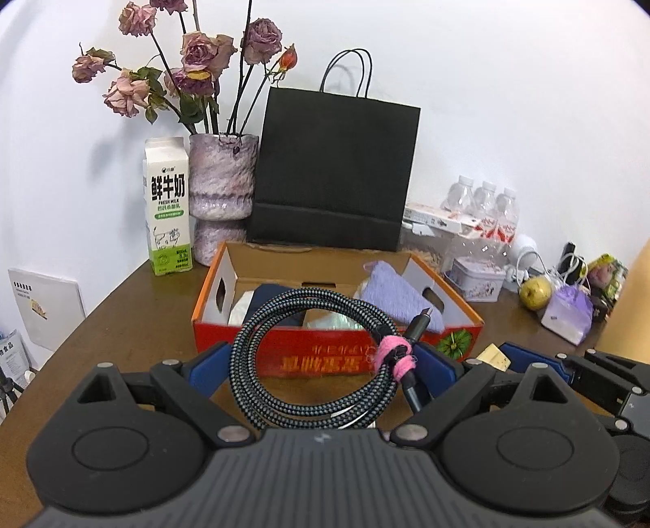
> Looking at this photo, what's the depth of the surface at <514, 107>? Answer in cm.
The surface at <514, 107> appears at a camera distance of 51.2 cm.
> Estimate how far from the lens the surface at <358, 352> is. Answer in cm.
Looking through the camera, the surface at <358, 352> is about 30.6 cm away.
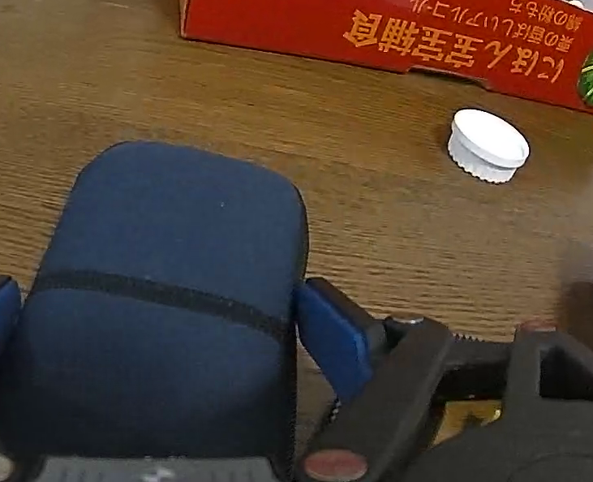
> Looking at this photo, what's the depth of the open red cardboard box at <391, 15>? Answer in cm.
The open red cardboard box at <391, 15> appears at a camera distance of 30.7 cm.
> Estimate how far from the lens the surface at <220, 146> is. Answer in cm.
Looking through the camera, the surface at <220, 146> is about 24.2 cm away.
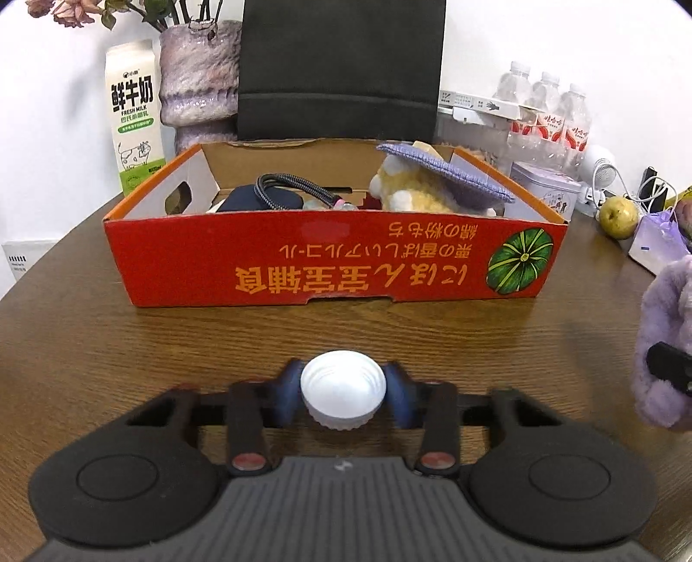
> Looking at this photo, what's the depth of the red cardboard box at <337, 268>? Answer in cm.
The red cardboard box at <337, 268> appears at a camera distance of 19.8 cm.
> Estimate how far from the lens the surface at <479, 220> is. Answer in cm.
Looking through the camera, the surface at <479, 220> is about 18.5 cm away.
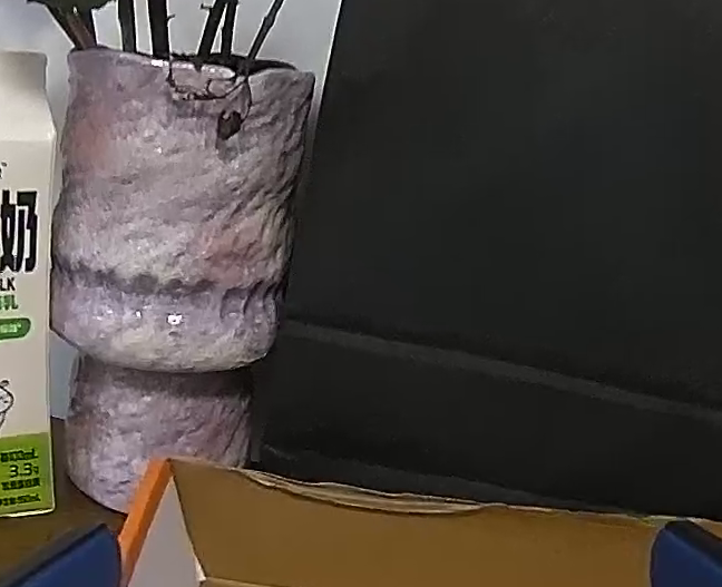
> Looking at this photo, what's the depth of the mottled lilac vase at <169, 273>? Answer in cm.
The mottled lilac vase at <169, 273> appears at a camera distance of 37.3 cm.
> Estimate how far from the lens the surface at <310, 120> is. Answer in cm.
Looking through the camera, the surface at <310, 120> is about 39.2 cm away.
